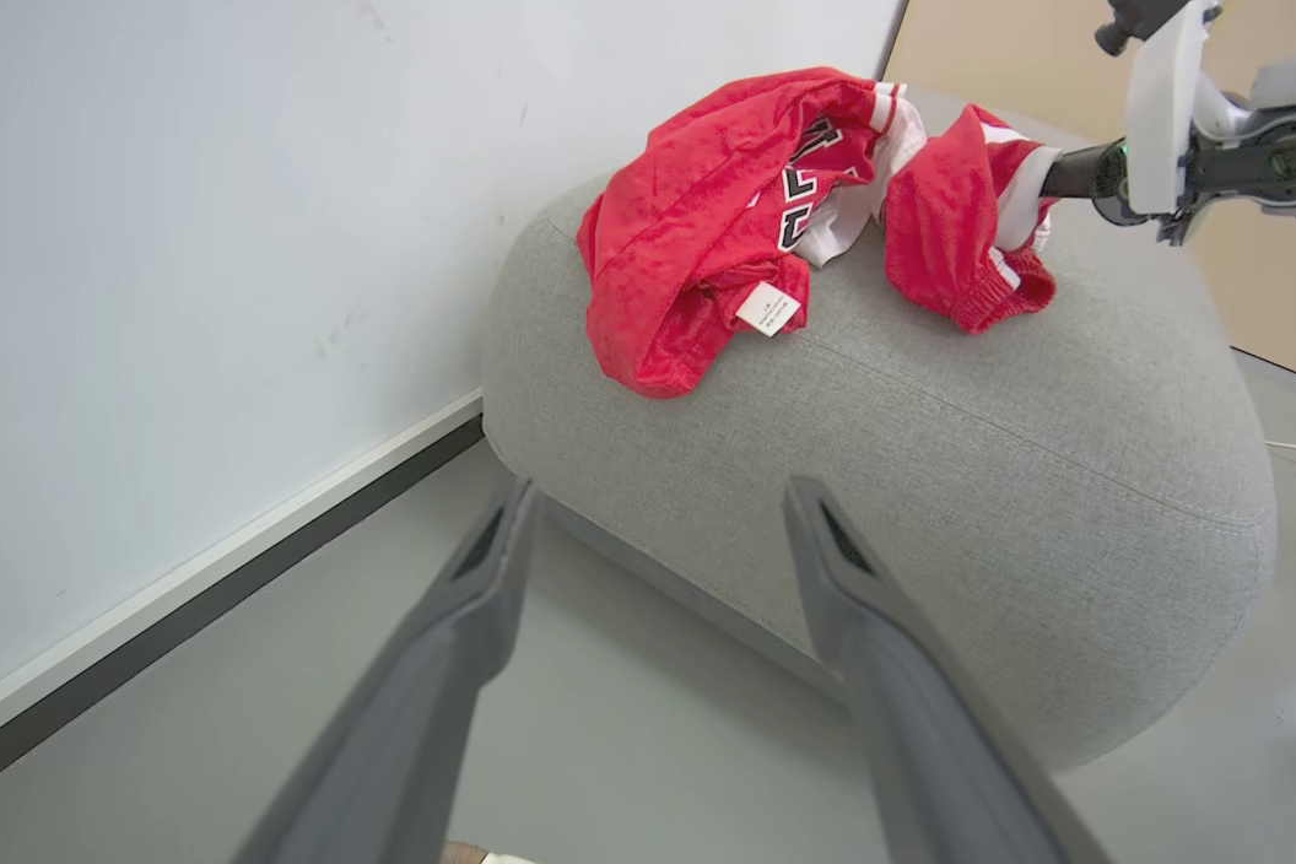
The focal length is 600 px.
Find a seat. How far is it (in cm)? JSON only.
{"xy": [965, 397], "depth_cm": 34.6}
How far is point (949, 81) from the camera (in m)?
1.39
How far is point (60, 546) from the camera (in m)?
0.38
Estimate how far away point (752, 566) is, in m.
0.44
